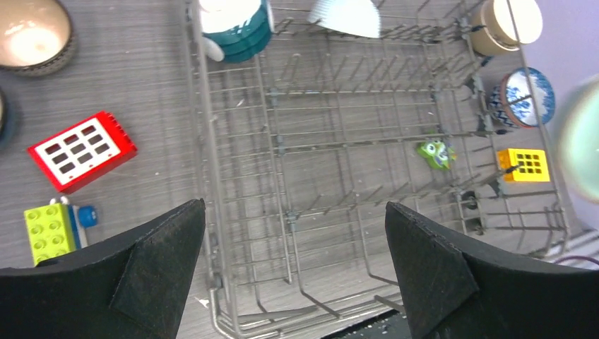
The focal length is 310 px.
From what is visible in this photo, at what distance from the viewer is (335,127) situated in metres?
0.524

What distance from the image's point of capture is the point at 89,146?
1.241ft

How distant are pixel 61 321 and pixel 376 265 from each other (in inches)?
19.23

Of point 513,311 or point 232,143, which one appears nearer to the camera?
point 513,311

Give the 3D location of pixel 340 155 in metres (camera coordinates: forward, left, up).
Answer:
(0.517, -0.070, 0.028)

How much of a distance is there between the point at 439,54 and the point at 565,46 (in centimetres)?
28.0

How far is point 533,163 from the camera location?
605 mm

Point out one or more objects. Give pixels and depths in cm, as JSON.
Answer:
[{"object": "beige bowl", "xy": [31, 32], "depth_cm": 39.6}, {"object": "red block", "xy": [80, 150], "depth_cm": 37.5}, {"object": "lime block", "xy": [49, 226], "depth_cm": 32.1}]

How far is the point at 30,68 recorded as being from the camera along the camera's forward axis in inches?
13.93

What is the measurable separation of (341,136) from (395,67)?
189 mm

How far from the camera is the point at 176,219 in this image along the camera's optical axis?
0.376 ft

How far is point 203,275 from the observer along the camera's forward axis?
0.421m

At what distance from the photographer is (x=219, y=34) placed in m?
0.376

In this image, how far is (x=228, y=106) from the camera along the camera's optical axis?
47.5cm

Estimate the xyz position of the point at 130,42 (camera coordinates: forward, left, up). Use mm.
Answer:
(448, 251, 191)

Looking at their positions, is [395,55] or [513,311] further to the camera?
[395,55]

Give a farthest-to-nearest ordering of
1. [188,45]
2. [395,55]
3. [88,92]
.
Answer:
[395,55]
[188,45]
[88,92]

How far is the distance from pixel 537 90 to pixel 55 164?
83.1 centimetres
